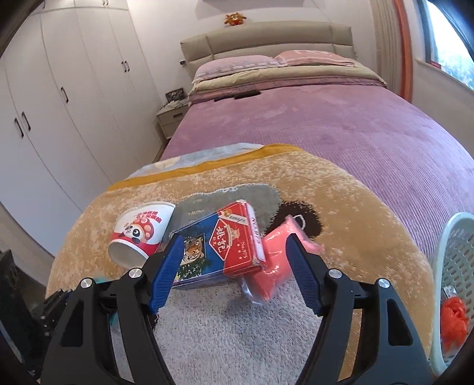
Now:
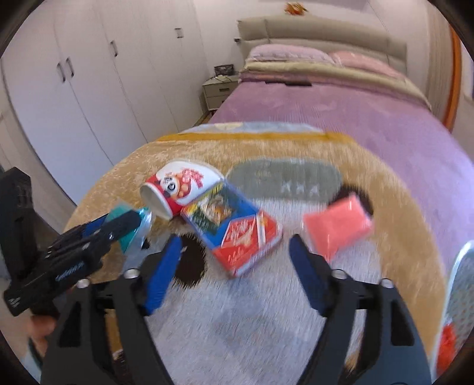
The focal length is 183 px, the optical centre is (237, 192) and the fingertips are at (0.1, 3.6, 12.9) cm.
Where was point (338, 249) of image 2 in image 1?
[278, 283]
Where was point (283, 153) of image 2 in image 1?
[216, 184]
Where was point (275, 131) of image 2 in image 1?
[210, 159]
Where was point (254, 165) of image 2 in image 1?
[187, 205]
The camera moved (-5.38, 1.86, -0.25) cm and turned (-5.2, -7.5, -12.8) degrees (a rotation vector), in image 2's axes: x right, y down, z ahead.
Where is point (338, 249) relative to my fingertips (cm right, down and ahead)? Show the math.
In image 1: (278, 283)
Lens distortion: too large to triangulate
Depth ≈ 13.7 cm
Right of the camera ≈ 8.9 cm
Down from the camera ≈ 5.0 cm
Offset = (right, down, depth) − fingertips = (8.9, 5.0, 13.7) − (0.1, 3.6, 12.9) = (8.8, 1.4, 0.8) cm
Between the fingers? no
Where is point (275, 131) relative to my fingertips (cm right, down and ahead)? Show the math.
In image 1: (210, 159)
Lens distortion: too large to triangulate
Depth ≈ 28.9 cm
Right of the camera ≈ 6.4 cm
Down from the camera ≈ -10.2 cm
Offset = (right, down, depth) − fingertips = (6.4, -10.2, 28.9) − (0.1, 3.6, 12.9) = (6.3, -13.8, 16.0) cm
Between the fingers? no
